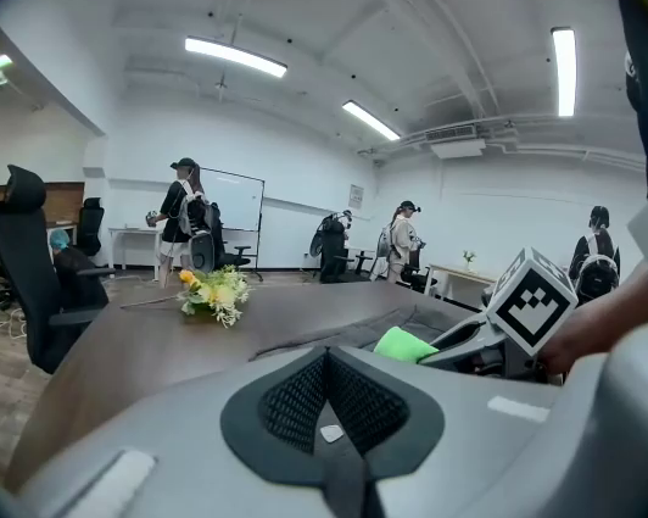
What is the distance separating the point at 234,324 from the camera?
381mm

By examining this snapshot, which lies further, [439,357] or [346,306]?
[346,306]

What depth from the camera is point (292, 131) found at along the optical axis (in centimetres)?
316.0

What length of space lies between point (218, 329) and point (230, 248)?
2.973 meters

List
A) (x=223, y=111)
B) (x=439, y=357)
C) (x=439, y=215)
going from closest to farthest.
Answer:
(x=439, y=357) → (x=223, y=111) → (x=439, y=215)

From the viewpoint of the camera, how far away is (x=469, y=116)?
7.098 ft

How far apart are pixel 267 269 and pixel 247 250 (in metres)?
0.611

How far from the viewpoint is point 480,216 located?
268.7cm

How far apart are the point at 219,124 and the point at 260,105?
799 mm

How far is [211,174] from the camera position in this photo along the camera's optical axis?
7.875 feet

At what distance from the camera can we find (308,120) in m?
3.112

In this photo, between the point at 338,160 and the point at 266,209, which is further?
the point at 338,160

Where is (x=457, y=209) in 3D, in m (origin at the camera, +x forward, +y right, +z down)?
(3.031, 2.577, -0.967)

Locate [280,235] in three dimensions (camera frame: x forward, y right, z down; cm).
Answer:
(358.0, -86.0, -46.2)

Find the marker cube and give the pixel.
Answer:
[532,299]

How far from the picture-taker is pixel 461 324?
0.719 feet

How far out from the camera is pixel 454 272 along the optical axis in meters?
2.176

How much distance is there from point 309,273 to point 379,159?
346.9cm
